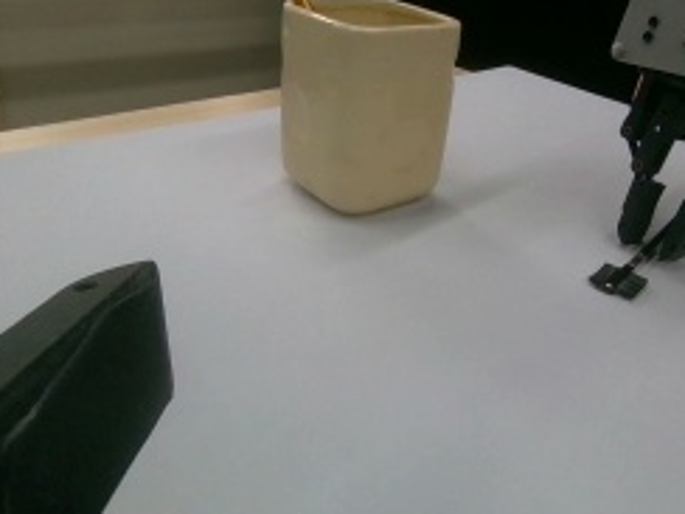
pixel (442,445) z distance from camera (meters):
0.221
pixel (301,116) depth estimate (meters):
0.352
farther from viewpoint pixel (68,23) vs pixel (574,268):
pixel (68,23)
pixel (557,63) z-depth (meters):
1.143
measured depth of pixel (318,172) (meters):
0.355
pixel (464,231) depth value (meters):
0.359
